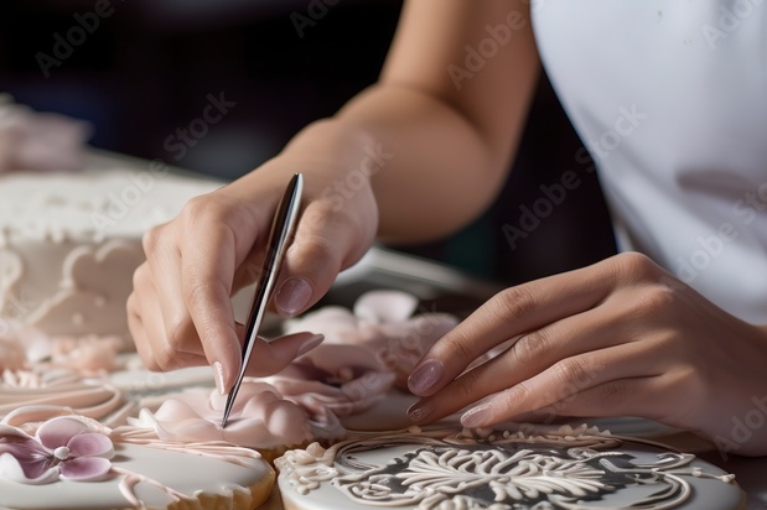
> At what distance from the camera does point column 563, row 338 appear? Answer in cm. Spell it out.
Ninety-two centimetres
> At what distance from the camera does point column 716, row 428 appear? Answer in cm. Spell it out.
Ninety-four centimetres
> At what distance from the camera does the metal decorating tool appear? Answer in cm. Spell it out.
Ninety-five centimetres
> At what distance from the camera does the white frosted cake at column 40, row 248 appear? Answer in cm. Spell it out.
One hundred fifteen centimetres
